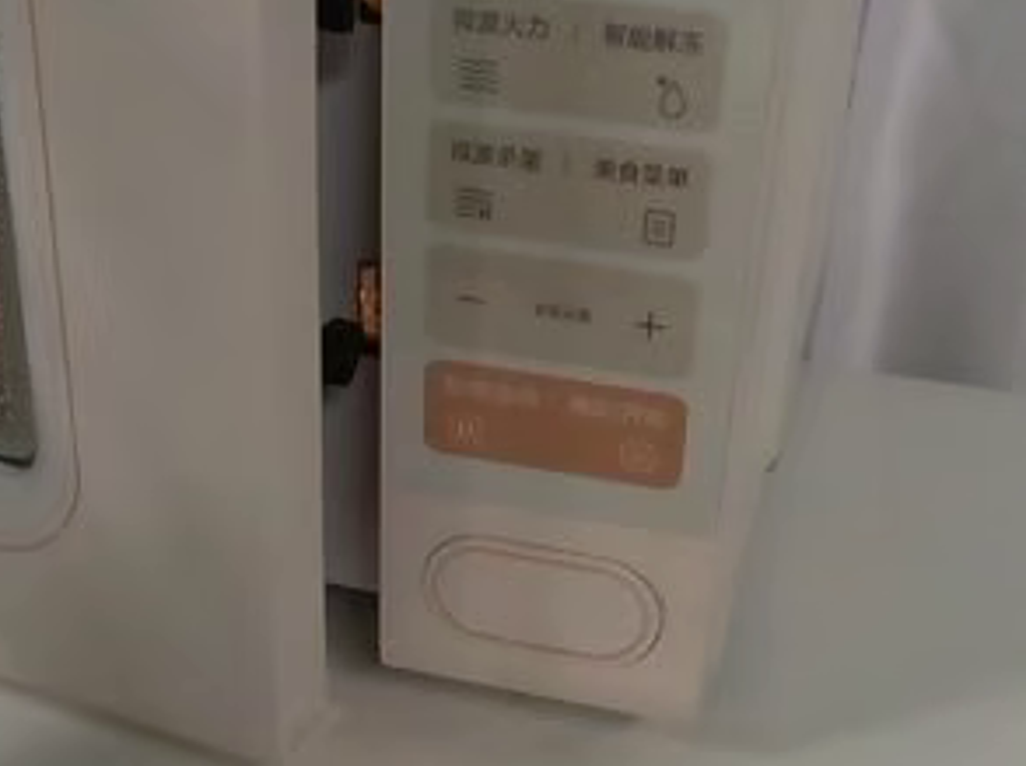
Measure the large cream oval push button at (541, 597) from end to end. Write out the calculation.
Real span ≈ 5.7 cm
Endpoints: (424, 574), (661, 622)
Span in the image = √((661 − 424)² + (622 − 574)²) = 242 px
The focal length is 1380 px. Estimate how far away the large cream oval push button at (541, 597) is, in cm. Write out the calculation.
Depth = focal length × real span ÷ span in the image = 1380 × 5.7 ÷ 242 = 32.5 cm
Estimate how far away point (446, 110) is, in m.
0.28
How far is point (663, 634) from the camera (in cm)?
32.3
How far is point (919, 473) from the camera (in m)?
0.49
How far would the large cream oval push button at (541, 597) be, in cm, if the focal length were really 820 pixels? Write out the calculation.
Depth = focal length × real span ÷ span in the image = 820 × 5.7 ÷ 242 = 19.3 cm
